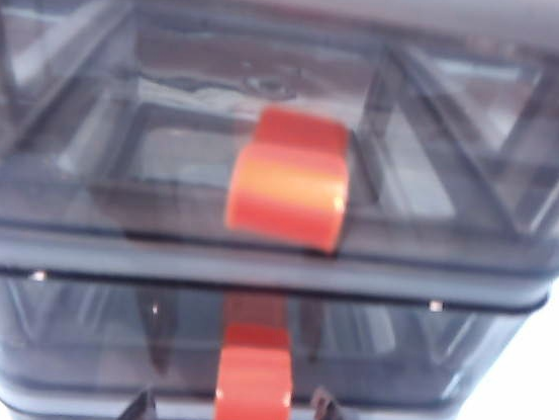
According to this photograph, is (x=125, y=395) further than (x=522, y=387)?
No

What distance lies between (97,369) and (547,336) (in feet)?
0.741

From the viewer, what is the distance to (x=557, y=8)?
0.071 metres

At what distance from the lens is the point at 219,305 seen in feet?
0.344

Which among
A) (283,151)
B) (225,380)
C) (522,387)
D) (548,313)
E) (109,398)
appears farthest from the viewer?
(548,313)

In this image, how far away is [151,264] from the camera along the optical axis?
3.74 inches

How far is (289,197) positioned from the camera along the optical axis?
0.217 ft

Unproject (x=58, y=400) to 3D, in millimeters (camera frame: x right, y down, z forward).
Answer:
(-57, 49, 118)

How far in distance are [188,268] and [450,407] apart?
9.0 centimetres

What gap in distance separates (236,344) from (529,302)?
6.9 cm

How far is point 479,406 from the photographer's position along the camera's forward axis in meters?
0.198

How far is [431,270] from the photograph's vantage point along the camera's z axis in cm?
10.1

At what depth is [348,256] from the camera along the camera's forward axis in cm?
10.0

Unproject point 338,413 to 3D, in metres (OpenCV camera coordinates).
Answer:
(0.011, 0.038, 0.086)

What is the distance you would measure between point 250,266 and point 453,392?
7.6cm

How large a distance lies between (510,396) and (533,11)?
0.188 metres

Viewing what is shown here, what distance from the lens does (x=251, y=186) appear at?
0.067 m

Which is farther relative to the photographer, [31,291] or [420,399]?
[420,399]

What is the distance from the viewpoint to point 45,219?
90mm

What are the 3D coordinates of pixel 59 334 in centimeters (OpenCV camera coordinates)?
(-5.3, 3.0, 11.0)

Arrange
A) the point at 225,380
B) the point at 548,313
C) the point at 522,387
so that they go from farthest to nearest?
the point at 548,313
the point at 522,387
the point at 225,380

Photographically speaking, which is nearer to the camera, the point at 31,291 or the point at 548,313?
the point at 31,291

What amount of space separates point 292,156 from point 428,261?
47 mm
